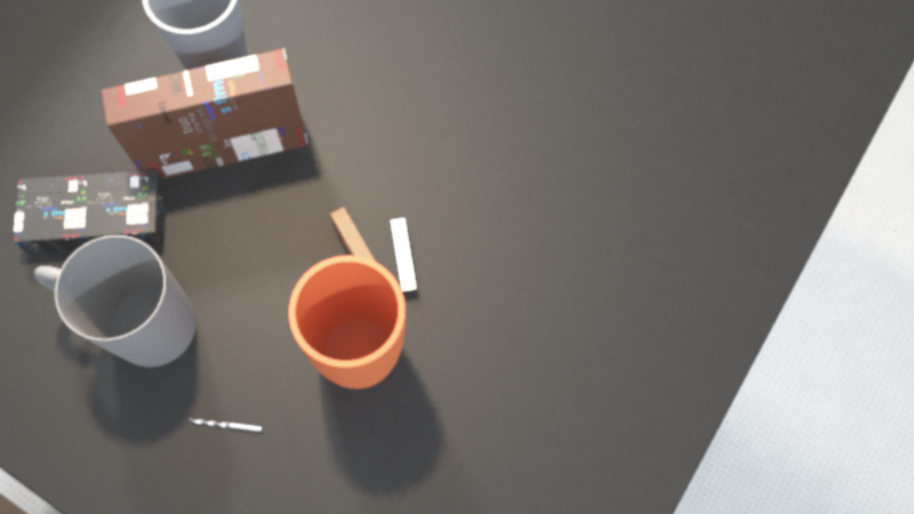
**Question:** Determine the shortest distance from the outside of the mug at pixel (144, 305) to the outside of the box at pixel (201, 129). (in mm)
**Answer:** 91 millimeters

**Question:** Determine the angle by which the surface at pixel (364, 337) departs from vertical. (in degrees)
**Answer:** 90°

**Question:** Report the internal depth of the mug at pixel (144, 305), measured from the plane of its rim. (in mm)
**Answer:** 103 millimeters

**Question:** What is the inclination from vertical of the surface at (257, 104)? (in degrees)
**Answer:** 0°

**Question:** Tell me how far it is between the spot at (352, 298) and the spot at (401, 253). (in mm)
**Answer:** 69 millimeters

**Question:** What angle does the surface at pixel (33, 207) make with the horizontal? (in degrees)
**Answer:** 0°

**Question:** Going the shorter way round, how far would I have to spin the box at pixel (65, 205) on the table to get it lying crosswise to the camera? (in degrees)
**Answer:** 5°

